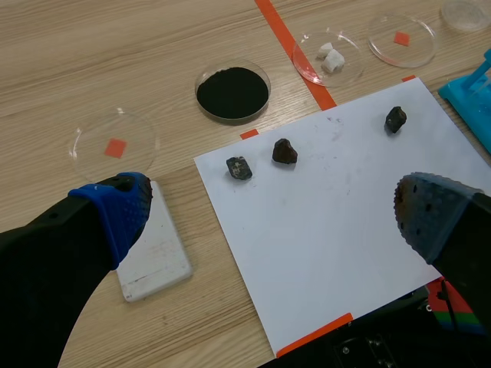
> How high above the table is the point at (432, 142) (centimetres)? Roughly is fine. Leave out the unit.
0
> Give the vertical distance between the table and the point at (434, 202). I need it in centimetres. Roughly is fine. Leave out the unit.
21
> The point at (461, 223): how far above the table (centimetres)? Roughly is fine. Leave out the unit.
22
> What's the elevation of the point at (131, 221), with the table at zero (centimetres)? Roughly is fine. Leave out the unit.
20
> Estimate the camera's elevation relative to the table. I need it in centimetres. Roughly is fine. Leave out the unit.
29
